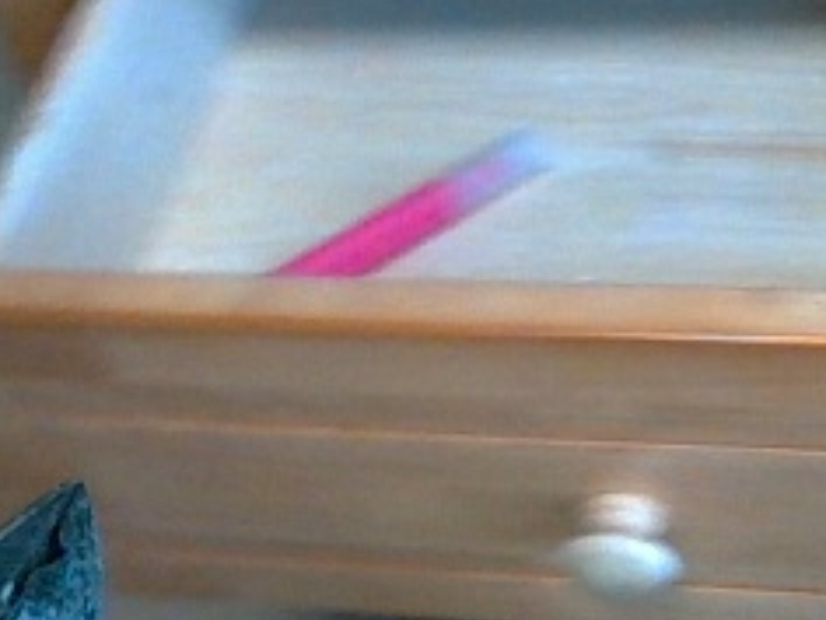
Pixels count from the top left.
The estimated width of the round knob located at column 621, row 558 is 1.0 inches.
